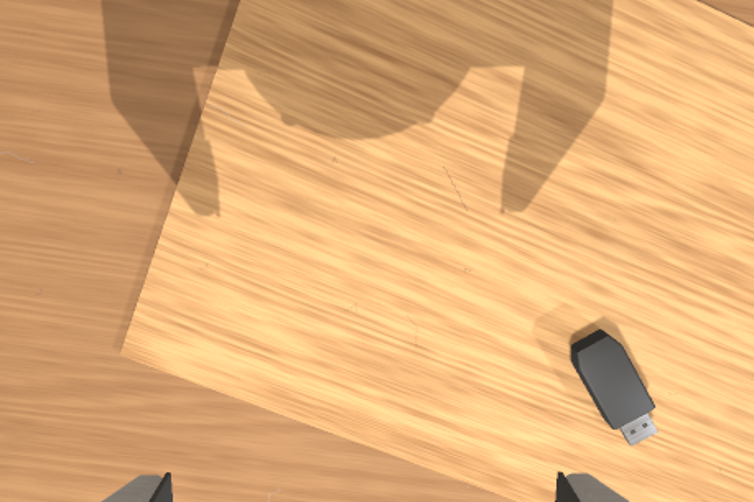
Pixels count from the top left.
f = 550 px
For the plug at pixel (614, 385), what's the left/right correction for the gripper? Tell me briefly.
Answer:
9.6 cm right or so.
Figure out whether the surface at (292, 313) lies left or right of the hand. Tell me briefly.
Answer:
Pretty sure it's left.
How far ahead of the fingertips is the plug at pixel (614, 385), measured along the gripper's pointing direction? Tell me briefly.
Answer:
8.6 cm along the approach axis.
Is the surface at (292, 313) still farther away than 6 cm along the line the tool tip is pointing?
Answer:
yes
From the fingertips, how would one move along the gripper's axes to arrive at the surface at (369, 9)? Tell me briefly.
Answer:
0.2 cm right, 12.4 cm up and 9.2 cm forward from the fingertips.
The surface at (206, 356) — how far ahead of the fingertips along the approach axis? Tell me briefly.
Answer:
9.4 cm forward.
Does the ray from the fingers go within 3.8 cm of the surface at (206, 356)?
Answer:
no
